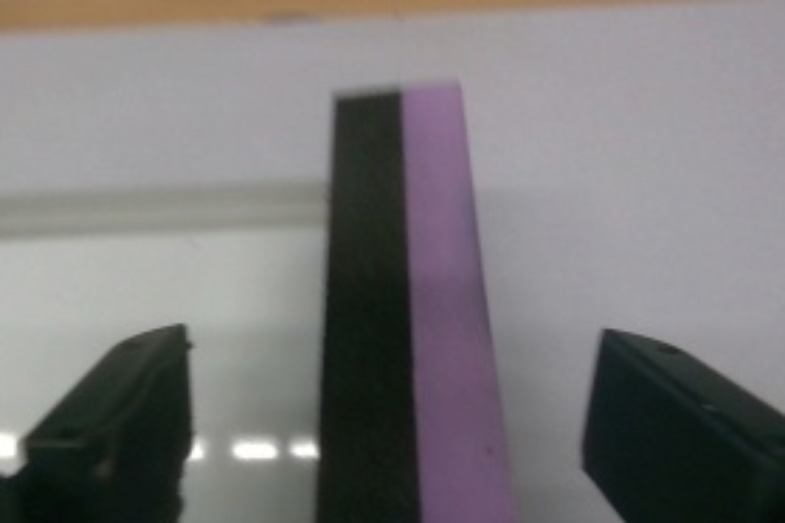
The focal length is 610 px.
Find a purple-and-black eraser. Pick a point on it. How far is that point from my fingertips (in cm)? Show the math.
Where the fingertips would meet: at (376, 372), depth ~ 11.2 cm
Purple-and-black eraser: at (415, 381), depth ~ 9.7 cm
Ahead = object depth - fingertip depth = 9.7 - 11.2 = -1.5 cm
Right of the fingertips ~ 0.5 cm
Down from the fingertips ~ 0.0 cm
Distance = sqrt(ahead**2 + right**2 + down**2) = sqrt((-1.5)**2 + 0.5**2 + 0.0**2) = 1.6 cm
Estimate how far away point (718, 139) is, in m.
0.203
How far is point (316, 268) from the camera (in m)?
0.173
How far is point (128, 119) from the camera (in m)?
0.224
